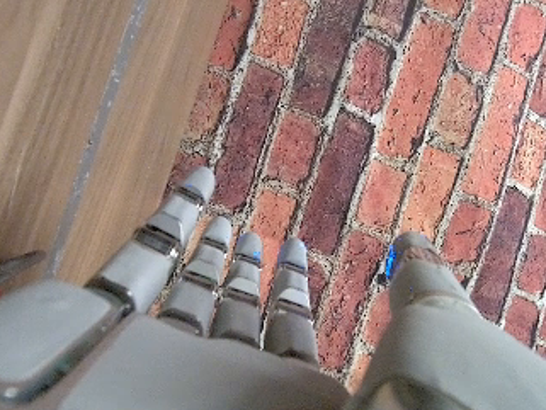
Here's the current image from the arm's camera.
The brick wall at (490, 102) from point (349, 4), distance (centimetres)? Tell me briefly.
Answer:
A string stretched from the brick wall at (490, 102) to point (349, 4) would measure 24.5 centimeters.
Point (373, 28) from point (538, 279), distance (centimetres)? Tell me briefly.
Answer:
A string stretched from point (373, 28) to point (538, 279) would measure 43.4 centimeters.
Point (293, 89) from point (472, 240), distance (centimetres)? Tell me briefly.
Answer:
A string stretched from point (293, 89) to point (472, 240) would measure 33.5 centimeters.
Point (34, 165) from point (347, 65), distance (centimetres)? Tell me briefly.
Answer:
A string stretched from point (34, 165) to point (347, 65) would measure 46.0 centimeters.
